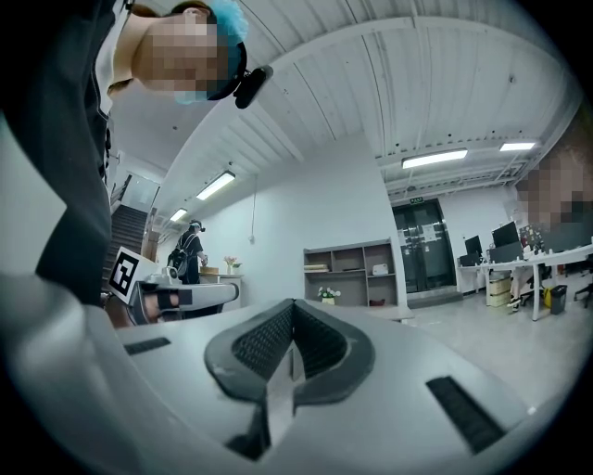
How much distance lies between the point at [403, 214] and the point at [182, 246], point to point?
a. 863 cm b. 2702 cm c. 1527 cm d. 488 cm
d. 488 cm
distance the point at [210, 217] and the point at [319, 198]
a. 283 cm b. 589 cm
a. 283 cm
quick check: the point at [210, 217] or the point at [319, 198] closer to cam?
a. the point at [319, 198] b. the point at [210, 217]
a. the point at [319, 198]
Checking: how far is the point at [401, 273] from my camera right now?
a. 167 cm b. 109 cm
b. 109 cm
